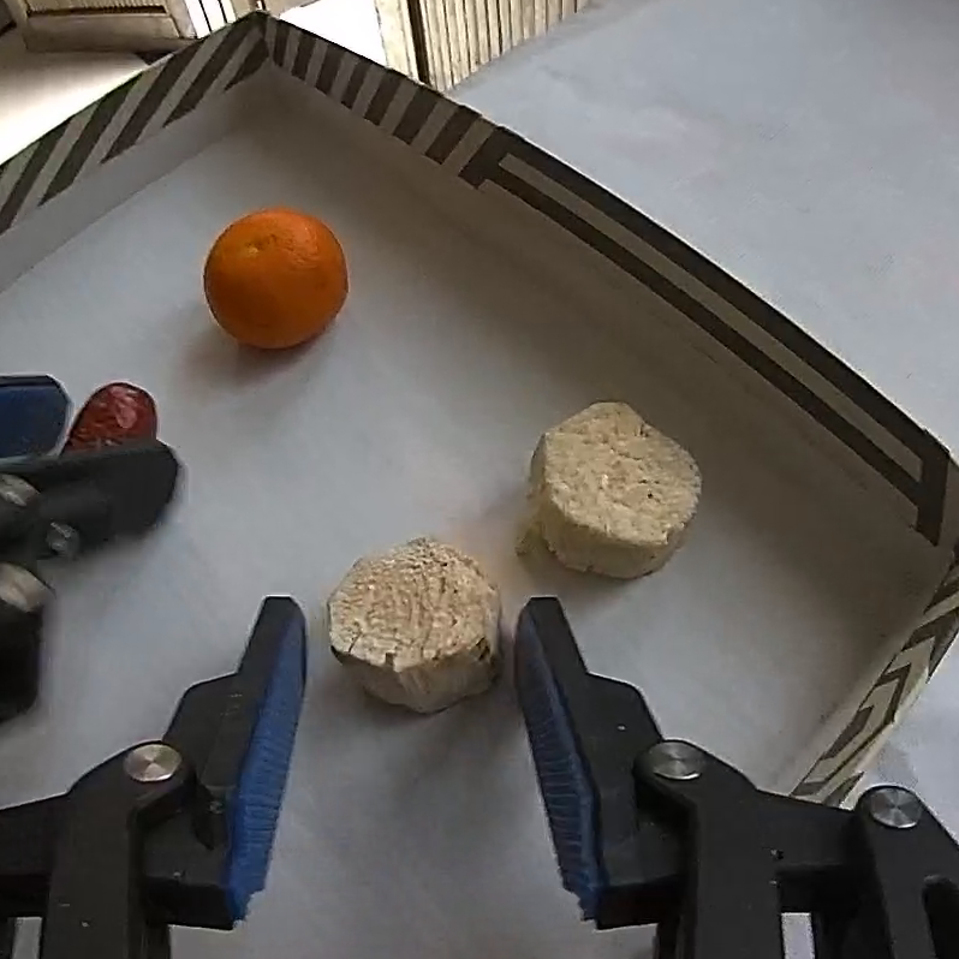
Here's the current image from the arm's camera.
1. Would you say the pale cut chunk at <415, 613> is wider than 1 cm? Reply YES or NO.
YES
